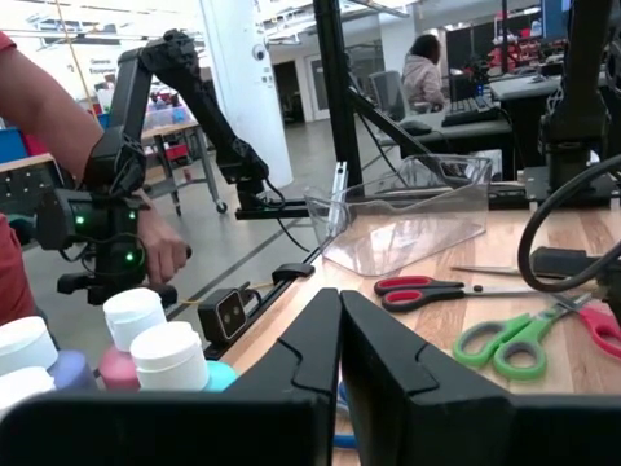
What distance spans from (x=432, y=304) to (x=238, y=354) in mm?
223

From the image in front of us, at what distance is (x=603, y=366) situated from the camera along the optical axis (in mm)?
344

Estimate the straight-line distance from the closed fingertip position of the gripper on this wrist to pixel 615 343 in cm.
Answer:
36.8

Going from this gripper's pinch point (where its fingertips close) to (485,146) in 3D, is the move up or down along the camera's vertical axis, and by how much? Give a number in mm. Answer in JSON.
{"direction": "up", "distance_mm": 260}

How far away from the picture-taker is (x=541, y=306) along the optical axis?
0.44 m

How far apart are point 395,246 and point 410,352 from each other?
0.52 m

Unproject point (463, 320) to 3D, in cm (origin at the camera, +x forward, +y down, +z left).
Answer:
(44.1, 9.1, -16.0)

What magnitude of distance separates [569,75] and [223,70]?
443.1cm

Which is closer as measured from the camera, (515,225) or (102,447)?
(102,447)

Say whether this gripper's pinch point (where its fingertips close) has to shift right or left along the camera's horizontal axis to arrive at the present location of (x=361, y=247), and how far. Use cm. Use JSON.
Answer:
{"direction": "right", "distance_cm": 6.1}

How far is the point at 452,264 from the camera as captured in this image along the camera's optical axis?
567mm

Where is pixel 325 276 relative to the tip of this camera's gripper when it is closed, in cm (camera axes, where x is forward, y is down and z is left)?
(49.1, 4.2, -1.3)

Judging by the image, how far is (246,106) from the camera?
184.13 inches

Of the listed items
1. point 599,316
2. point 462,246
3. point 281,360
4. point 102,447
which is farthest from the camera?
point 462,246

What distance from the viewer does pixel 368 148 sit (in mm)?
835

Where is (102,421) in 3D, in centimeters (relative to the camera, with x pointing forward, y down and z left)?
(3.4, 1.6, 1.7)

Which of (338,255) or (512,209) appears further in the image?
(512,209)

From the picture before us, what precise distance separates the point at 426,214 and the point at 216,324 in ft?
1.08

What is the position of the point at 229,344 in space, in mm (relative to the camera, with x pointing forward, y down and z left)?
(468, 125, 90)

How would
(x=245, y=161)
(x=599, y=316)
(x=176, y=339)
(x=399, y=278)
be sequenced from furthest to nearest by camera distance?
(x=245, y=161) → (x=399, y=278) → (x=599, y=316) → (x=176, y=339)

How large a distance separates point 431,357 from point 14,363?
0.685 ft

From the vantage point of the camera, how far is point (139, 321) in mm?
203

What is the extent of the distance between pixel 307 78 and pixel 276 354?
5239mm

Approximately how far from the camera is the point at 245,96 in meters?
4.65

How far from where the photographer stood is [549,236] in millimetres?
595

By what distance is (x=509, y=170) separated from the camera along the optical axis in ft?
3.93

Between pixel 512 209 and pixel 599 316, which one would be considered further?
pixel 512 209
